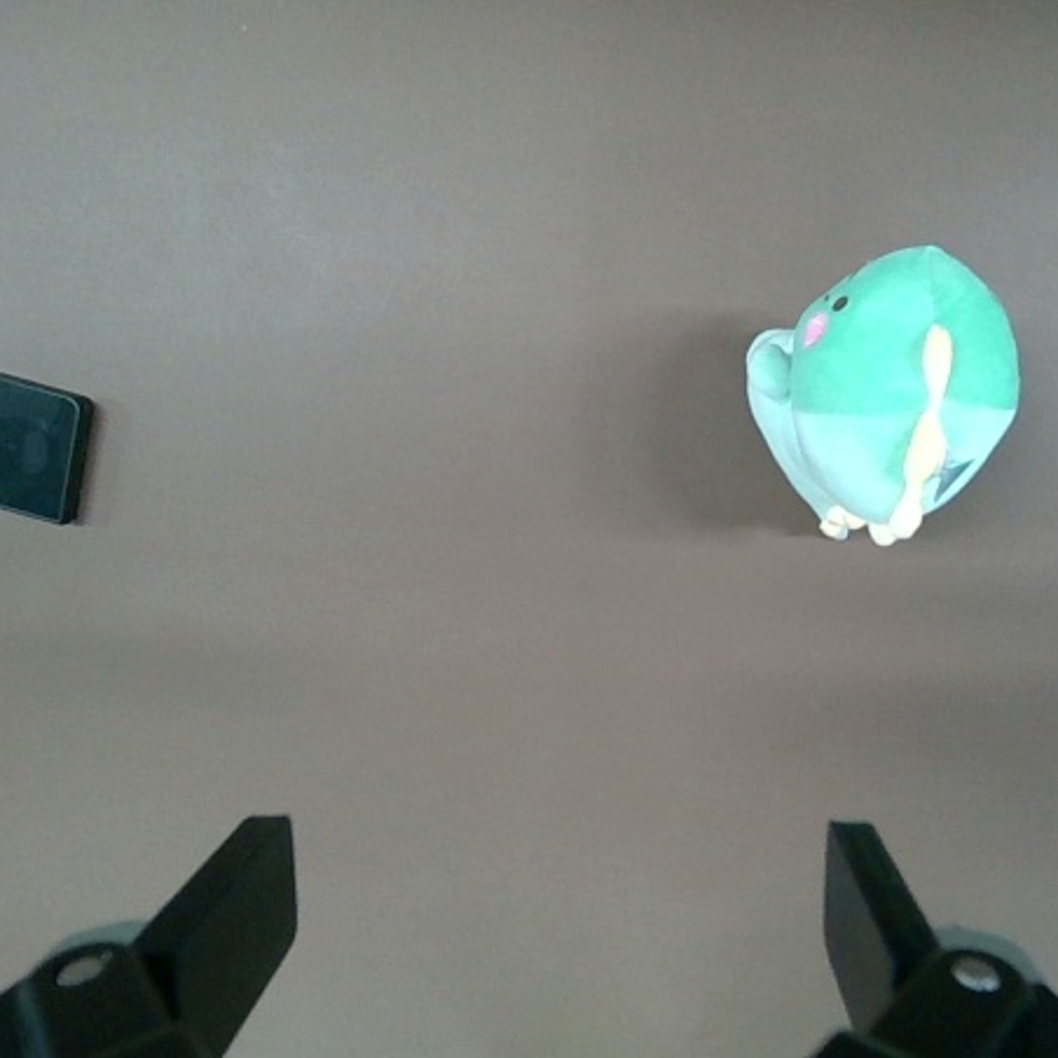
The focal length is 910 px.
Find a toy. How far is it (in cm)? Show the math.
Position in the image: (885, 399)
Edge pixels: (827, 293), (958, 489)
Apparent span = √((958 - 827)² + (489 - 293)²) = 236 px
Real span ≈ 10.8 cm
Distance = focal length · real span / apparent span = 910 · 10.8 / 236 = 41.6 cm
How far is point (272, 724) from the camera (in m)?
0.611
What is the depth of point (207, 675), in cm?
60.8
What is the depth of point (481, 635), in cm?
59.7
